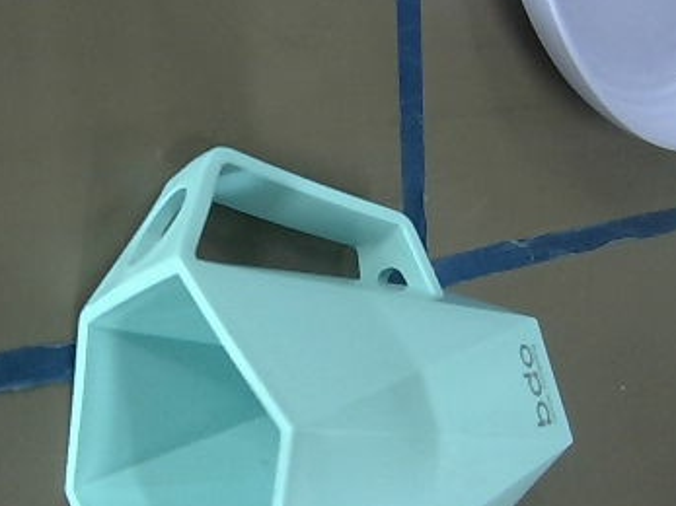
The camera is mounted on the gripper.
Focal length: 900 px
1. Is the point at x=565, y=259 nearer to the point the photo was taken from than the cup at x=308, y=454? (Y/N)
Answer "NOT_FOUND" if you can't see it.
N
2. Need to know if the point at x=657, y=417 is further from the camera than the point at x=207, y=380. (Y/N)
Y
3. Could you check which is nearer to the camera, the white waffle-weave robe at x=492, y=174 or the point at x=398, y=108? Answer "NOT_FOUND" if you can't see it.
NOT_FOUND
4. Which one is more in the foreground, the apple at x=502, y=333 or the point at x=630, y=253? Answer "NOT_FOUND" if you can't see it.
NOT_FOUND
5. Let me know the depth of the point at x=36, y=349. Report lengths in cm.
20.6 centimetres
